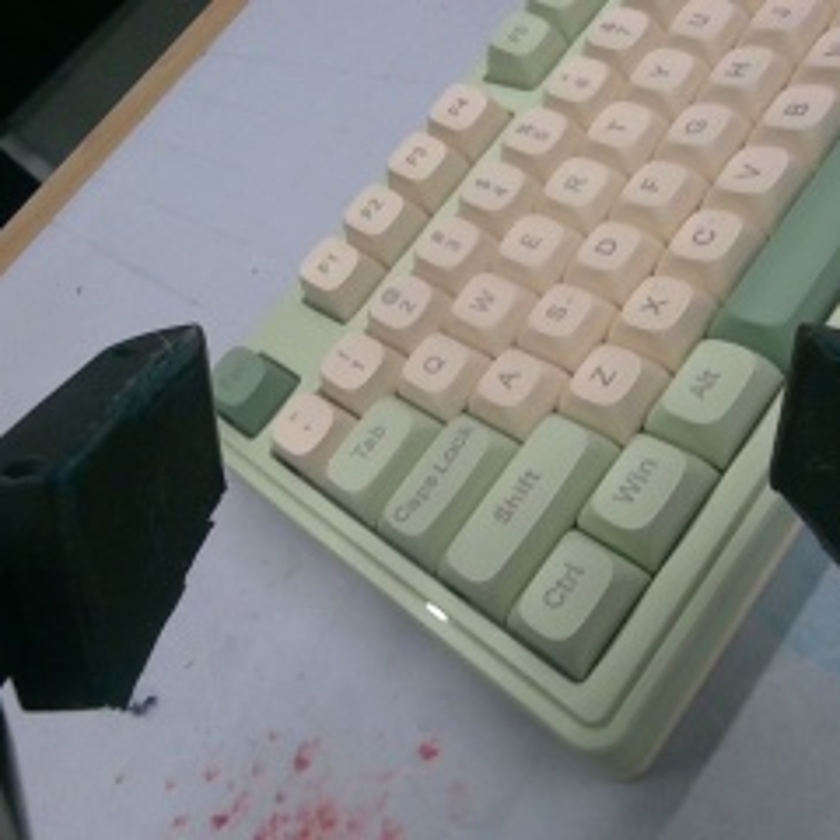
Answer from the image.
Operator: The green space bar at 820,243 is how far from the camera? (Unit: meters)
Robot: About 0.149 m.
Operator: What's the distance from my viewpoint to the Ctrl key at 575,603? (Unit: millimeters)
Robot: The Ctrl key at 575,603 sits about 133 mm away.
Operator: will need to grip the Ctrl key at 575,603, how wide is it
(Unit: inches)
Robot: Approximately 0.6 in.
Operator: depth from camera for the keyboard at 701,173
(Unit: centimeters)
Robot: Looks like 17.3 cm.
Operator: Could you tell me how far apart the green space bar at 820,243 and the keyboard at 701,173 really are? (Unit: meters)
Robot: Around 0.036 m, point to point.
